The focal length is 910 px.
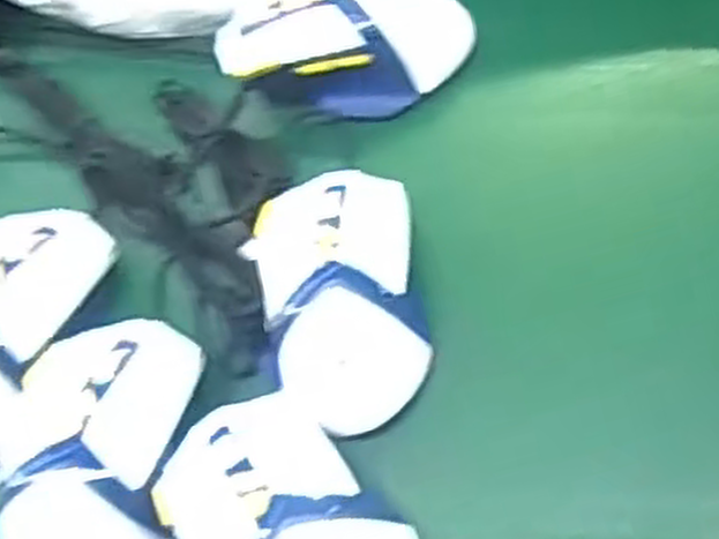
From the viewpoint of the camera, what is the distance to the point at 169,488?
1.290 ft

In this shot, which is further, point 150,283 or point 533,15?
point 533,15

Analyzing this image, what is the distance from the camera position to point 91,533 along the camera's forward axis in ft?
1.305

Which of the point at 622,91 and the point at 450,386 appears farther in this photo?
the point at 622,91

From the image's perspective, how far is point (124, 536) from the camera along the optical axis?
0.398m

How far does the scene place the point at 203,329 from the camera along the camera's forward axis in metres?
0.445

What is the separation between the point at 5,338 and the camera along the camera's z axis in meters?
0.448

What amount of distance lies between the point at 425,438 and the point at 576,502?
0.071 m

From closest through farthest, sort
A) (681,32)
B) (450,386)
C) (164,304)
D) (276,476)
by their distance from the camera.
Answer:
1. (276,476)
2. (450,386)
3. (164,304)
4. (681,32)

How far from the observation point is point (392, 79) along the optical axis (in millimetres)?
474

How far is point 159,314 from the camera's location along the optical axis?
45.4 centimetres

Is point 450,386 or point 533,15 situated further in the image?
point 533,15

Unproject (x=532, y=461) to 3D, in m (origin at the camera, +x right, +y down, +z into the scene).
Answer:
(0.074, 0.083, 0.384)

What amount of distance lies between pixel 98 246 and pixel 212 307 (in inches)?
2.86

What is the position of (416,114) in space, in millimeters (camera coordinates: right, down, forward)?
(33, -81, 492)

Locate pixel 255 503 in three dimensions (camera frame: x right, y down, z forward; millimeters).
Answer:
(-36, 90, 364)

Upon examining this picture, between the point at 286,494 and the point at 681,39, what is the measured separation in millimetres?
352

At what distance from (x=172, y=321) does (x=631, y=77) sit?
0.255 meters

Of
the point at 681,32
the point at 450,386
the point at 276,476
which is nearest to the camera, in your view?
the point at 276,476

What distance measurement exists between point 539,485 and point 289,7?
0.899ft

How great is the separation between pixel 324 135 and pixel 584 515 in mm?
234

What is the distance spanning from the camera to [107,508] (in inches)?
15.61

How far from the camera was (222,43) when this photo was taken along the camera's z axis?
20.41 inches
